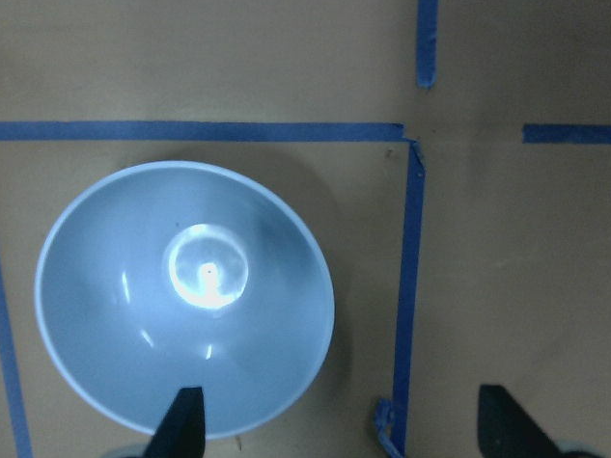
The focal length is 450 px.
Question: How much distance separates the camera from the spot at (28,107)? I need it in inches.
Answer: 9.1 inches

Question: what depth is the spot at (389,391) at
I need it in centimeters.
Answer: 27.3 centimeters

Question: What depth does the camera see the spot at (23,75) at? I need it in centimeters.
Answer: 22.8 centimeters

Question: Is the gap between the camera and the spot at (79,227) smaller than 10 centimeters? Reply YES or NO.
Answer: NO

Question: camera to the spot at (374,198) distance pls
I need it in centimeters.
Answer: 24.2 centimeters

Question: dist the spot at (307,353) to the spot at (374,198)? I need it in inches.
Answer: 3.5 inches

